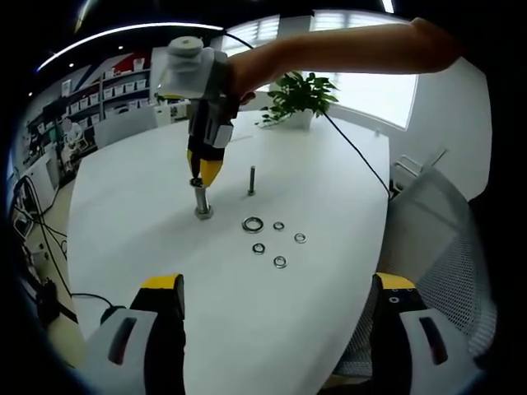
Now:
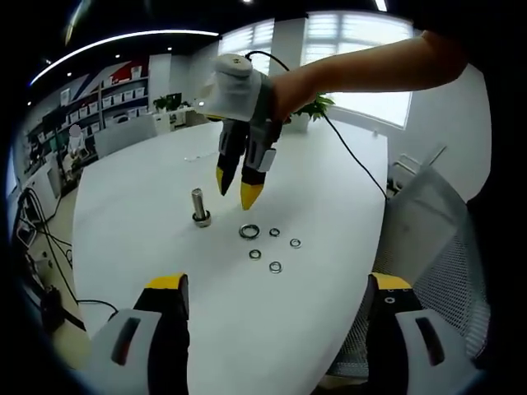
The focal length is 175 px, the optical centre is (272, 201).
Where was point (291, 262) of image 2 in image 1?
[295, 257]
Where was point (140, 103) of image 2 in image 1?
[141, 95]
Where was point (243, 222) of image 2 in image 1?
[246, 215]
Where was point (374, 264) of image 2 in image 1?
[378, 263]
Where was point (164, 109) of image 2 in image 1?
[165, 101]
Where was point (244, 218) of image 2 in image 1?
[247, 211]
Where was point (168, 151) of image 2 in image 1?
[169, 143]
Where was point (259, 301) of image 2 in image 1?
[263, 298]
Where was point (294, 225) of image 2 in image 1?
[298, 219]
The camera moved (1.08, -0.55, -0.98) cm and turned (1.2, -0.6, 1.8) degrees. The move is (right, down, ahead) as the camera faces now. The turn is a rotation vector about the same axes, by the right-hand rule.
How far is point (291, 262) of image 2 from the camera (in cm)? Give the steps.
Same point in image 1: (295, 257)
Lens distortion: small
Without the rotation = (295, 257) rotated by (-1.2, 0.6, -1.8) degrees = (299, 260)
Parallax in x = 299 - 291 = 8 px, too small to triangulate
Depth: about 24.5 cm
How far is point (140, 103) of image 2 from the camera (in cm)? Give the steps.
Same point in image 1: (141, 95)
Lens distortion: too large to triangulate
Depth: about 280.1 cm
